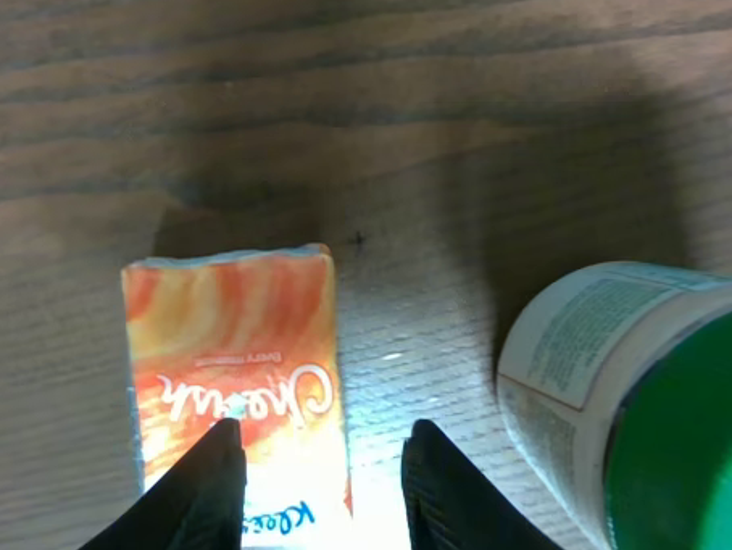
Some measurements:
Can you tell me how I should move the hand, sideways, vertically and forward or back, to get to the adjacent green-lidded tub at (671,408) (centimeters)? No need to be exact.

6 centimeters to the right; 2 centimeters up; 1 centimeter back

